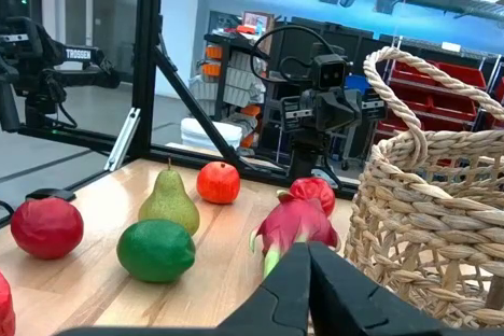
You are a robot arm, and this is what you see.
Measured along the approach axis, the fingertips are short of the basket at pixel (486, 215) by 51 millimeters.
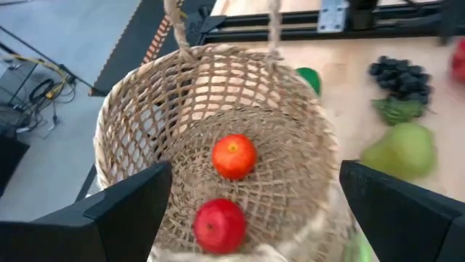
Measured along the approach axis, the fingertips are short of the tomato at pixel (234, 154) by 245 millimeters.
